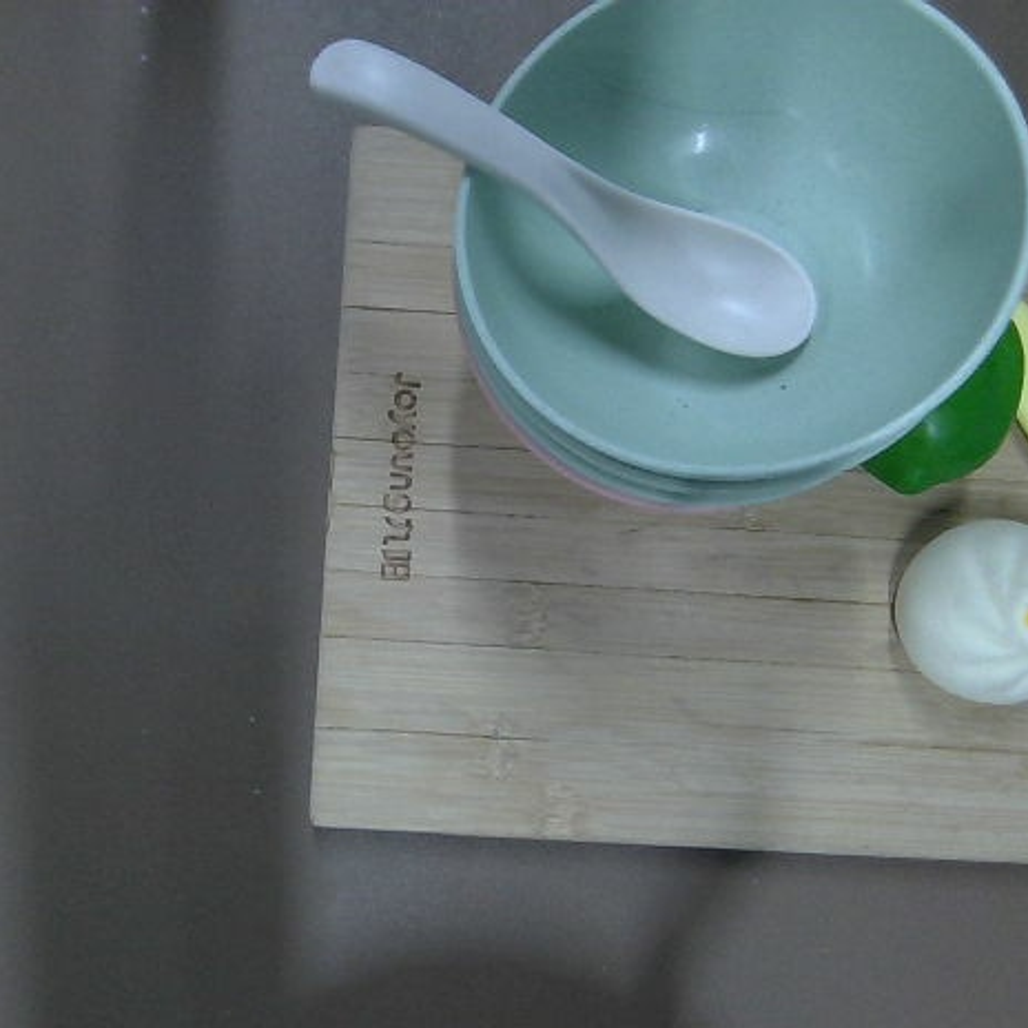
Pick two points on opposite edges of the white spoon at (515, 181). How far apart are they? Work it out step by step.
Actual span: about 15.1 cm
Opposite edges: (311, 79), (810, 330)
Apparent span = sqrt((810 - 311)^2 + (330 - 79)^2) = 559 px
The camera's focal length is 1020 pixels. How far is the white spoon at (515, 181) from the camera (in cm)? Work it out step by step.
Distance = focal length * actual span / apparent span = 1020 * 15.1 / 559 = 27.6 cm
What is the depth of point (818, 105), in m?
0.280
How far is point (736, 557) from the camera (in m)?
0.355
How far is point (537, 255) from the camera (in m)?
0.293
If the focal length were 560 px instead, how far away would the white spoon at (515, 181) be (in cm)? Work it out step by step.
Distance = focal length * actual span / apparent span = 560 * 15.1 / 559 = 15.1 cm
